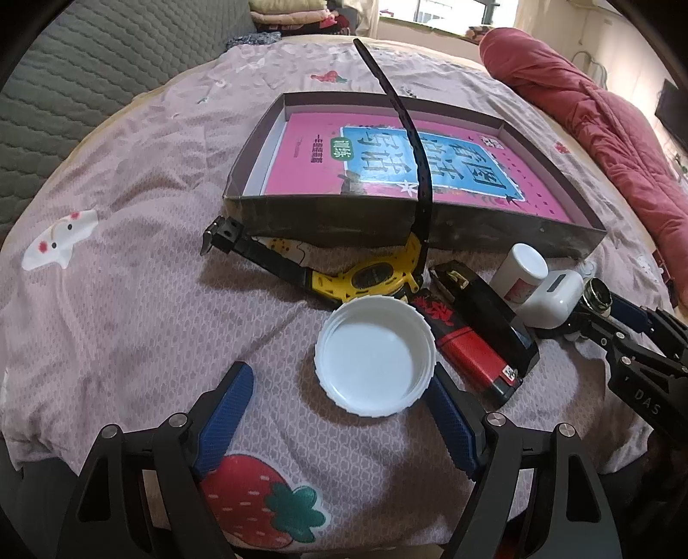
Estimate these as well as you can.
From the lens, point (184, 299) is about 12.3 cm away.
Point (215, 109) lies at roughly 27.1 cm from the camera.
In camera coordinates, point (228, 381) has a depth of 9.5 cm.
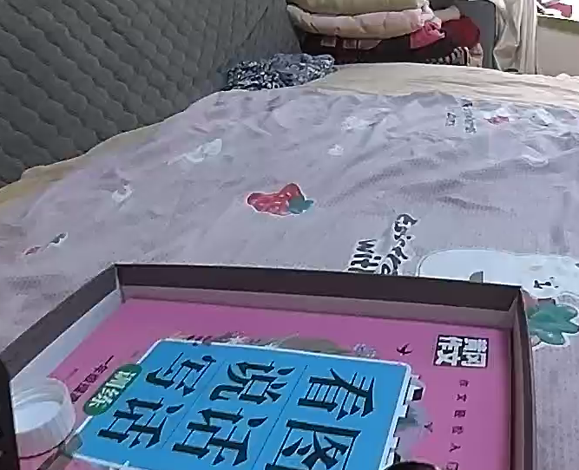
From the lens, point (240, 249) is about 48.8 cm away.
Point (521, 172) lies at roughly 58.9 cm from the camera.
In camera coordinates, point (77, 315) has a depth of 36.7 cm.
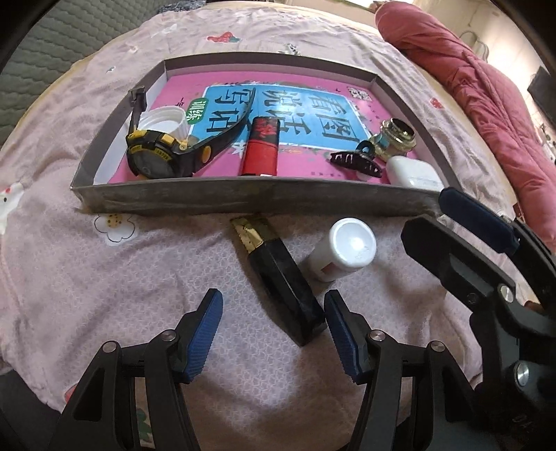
From the lens, point (236, 65) is about 21.0 cm away.
Point (210, 354) lies at roughly 10.0 cm from the camera.
In camera coordinates, point (338, 367) has a depth of 10.5 cm.
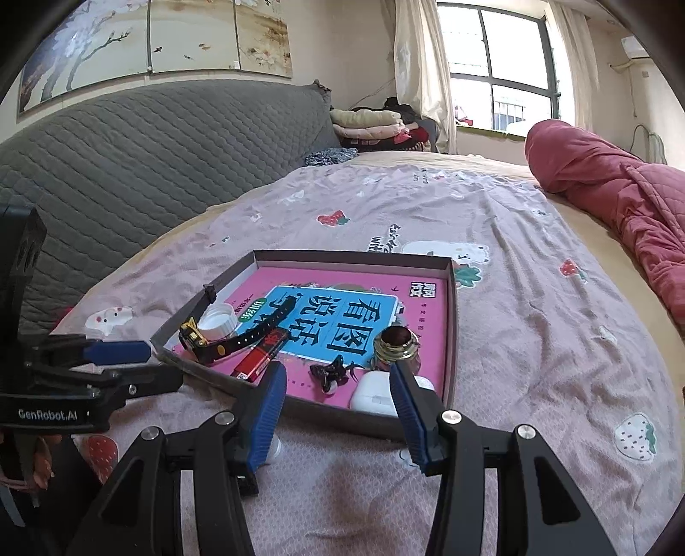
From the lens, point (284, 136) is about 115.4 cm away.
Point (399, 300) lies at roughly 29.7 cm from the camera.
In camera coordinates, point (168, 323) has a depth of 26.7 cm.
